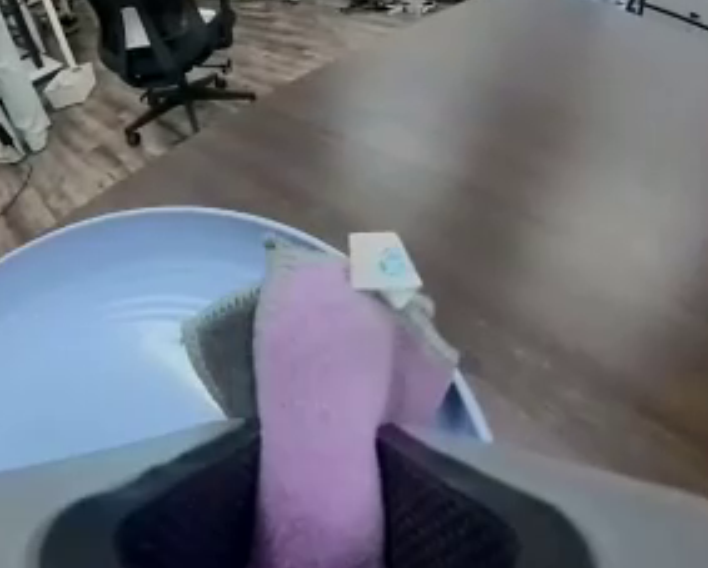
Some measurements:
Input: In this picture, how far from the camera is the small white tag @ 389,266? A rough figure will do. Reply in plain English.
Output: 119 millimeters.
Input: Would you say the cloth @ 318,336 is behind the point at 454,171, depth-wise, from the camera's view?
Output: No
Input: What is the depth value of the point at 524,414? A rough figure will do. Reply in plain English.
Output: About 141 millimeters.
